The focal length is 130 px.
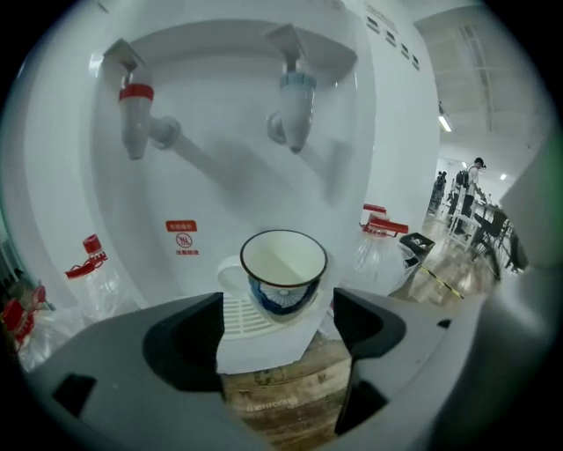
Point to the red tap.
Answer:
(136, 114)

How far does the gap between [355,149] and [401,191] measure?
70.7cm

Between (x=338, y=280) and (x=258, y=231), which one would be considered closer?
(x=258, y=231)

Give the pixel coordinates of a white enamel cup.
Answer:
[281,269]

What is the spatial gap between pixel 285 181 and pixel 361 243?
32.3cm

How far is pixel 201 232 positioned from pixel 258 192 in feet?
0.241

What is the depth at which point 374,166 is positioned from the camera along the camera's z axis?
436mm

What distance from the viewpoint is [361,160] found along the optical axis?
123mm

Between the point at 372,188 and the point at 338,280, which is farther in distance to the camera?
the point at 372,188

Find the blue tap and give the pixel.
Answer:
(295, 99)

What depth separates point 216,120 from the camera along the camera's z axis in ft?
0.287

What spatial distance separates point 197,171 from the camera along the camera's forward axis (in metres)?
0.104

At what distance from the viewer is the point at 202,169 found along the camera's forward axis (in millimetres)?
105

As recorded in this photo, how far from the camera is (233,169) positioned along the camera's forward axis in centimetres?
11.2

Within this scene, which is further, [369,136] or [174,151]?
[369,136]

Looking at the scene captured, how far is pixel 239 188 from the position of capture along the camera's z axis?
0.398ft

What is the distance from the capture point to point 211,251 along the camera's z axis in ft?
0.461

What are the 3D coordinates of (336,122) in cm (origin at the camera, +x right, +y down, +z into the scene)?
(5.4, -10.1, 10.6)

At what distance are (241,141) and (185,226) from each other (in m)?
0.103

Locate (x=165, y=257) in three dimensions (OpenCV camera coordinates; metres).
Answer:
(-0.142, 0.039, 0.130)
